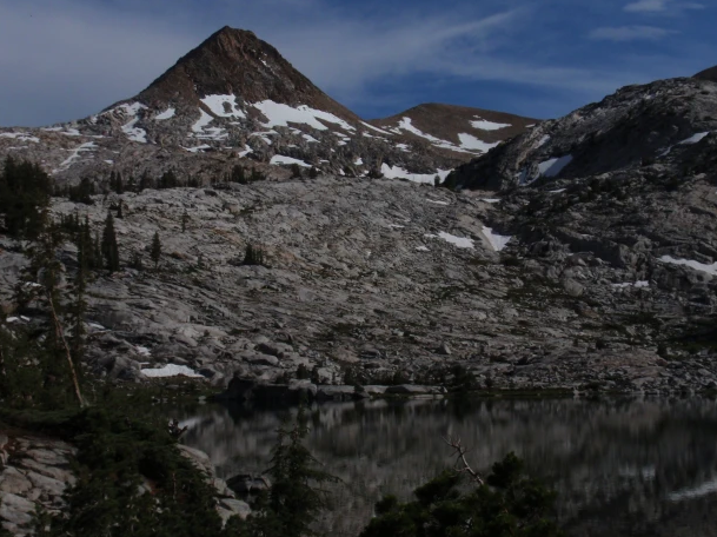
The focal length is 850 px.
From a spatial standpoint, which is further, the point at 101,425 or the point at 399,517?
the point at 101,425

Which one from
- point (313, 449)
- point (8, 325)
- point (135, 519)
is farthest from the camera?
point (313, 449)

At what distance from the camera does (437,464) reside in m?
44.7

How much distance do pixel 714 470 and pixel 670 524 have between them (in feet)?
38.9

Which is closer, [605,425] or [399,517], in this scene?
[399,517]

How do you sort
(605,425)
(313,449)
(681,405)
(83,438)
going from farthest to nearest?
(681,405) > (605,425) > (313,449) > (83,438)

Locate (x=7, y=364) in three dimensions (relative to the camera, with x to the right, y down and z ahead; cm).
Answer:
(-1299, 356, 3207)

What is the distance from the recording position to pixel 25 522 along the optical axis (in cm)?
1736

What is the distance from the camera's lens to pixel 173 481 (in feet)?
69.7

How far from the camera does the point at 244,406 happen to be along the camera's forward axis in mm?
77546

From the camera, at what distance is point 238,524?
18.8m

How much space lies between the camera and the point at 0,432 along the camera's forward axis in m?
21.1

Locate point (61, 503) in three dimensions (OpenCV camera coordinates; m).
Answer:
(-6.21, 4.92, 18.09)

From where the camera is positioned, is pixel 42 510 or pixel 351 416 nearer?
pixel 42 510

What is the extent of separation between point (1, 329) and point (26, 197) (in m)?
6.15

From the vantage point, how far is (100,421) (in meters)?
21.8

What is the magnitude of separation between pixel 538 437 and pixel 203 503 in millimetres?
37873

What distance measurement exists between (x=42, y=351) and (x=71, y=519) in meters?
22.3

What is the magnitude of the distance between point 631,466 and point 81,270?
2901 centimetres

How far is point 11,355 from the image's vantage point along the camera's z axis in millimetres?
33538

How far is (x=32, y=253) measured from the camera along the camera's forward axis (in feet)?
115

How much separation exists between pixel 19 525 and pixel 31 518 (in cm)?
40

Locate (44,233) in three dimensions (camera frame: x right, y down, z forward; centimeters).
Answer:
(-1332, -147, 3665)
